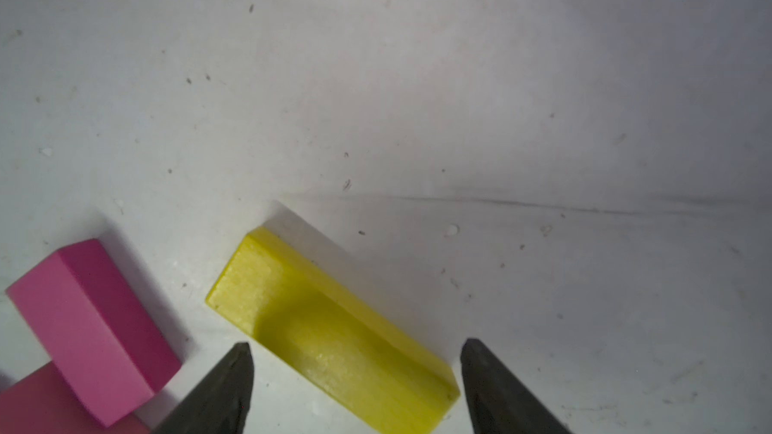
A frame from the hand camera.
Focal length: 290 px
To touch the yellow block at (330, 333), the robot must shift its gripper 0.9 cm to the left, 0.4 cm up and 0.6 cm forward.
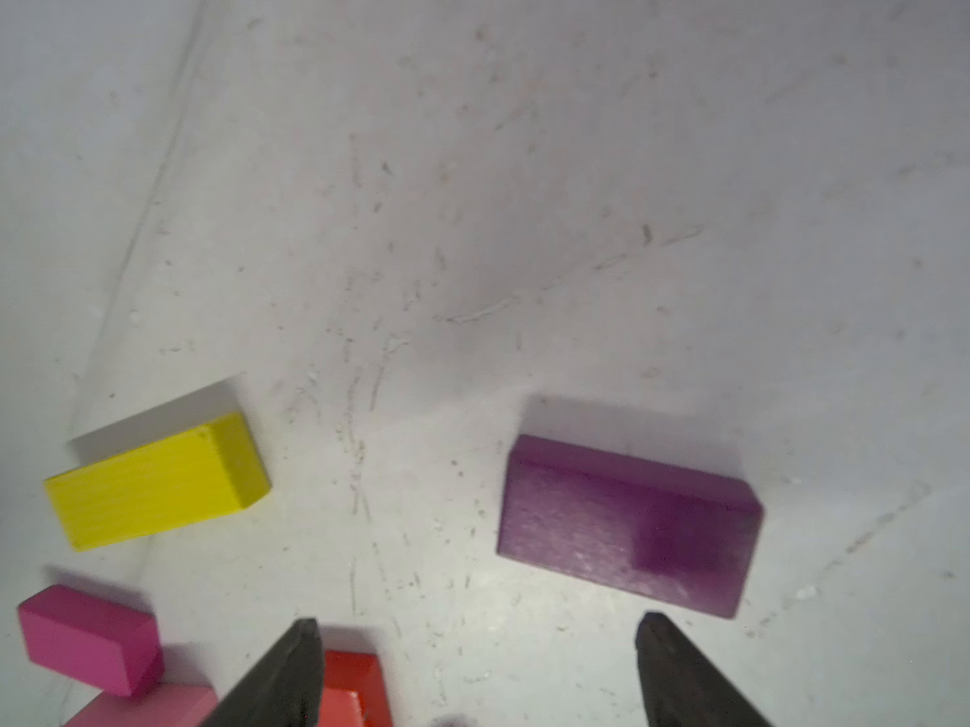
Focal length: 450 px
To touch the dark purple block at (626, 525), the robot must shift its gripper 3.6 cm to the right, 1.1 cm up and 2.2 cm forward.
